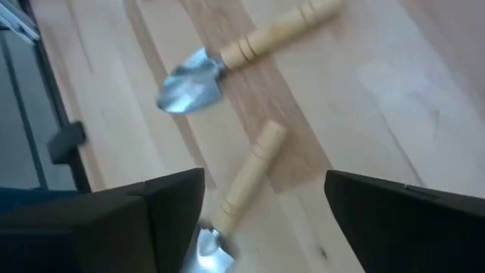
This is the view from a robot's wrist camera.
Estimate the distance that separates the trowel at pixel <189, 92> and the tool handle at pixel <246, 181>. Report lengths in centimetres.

about 8.7 centimetres

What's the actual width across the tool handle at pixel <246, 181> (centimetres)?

about 1.8 centimetres

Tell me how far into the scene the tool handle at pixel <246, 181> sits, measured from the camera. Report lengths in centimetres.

about 18.5 centimetres

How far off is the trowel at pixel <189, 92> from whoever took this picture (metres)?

about 0.203 metres

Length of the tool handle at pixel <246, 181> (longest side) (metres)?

about 0.095 metres

